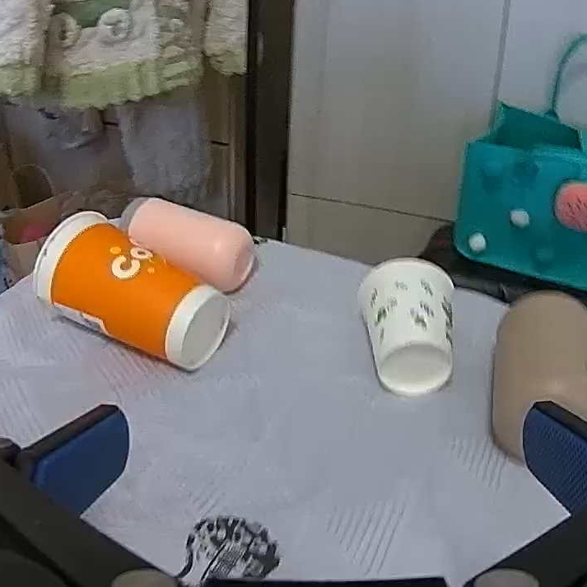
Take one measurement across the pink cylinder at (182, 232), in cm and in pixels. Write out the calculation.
True size ≈ 12.4 cm
Edge pixels: (131, 203), (253, 272)
Size in the image = sqrt((253 - 131)^2 + (272 - 203)^2) = 140 px
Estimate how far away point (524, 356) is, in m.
0.375
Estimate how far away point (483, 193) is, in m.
0.845
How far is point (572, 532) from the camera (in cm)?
6.5
